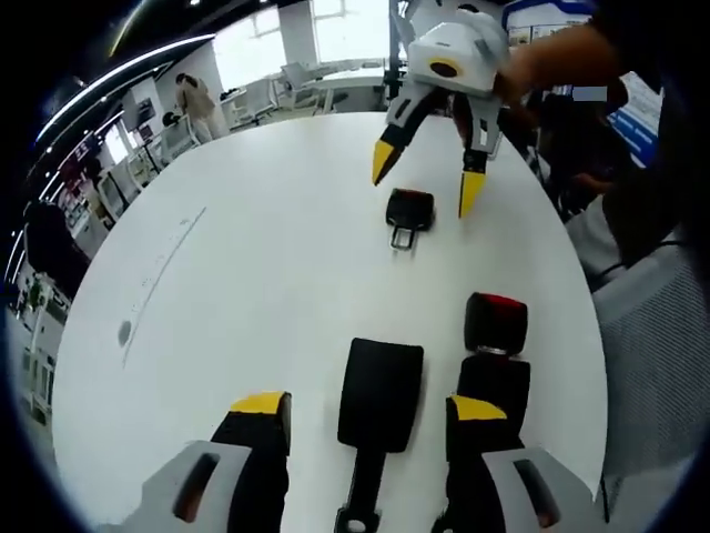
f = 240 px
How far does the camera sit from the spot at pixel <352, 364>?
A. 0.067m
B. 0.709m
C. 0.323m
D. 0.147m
D.
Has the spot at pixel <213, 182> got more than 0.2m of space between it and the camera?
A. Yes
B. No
A.
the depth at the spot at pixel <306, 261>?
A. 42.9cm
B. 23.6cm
B.
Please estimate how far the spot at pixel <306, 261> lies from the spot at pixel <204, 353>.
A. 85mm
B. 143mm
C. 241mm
B.
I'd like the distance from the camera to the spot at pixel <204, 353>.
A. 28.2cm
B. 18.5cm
B.
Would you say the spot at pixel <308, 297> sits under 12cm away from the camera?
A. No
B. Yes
A.
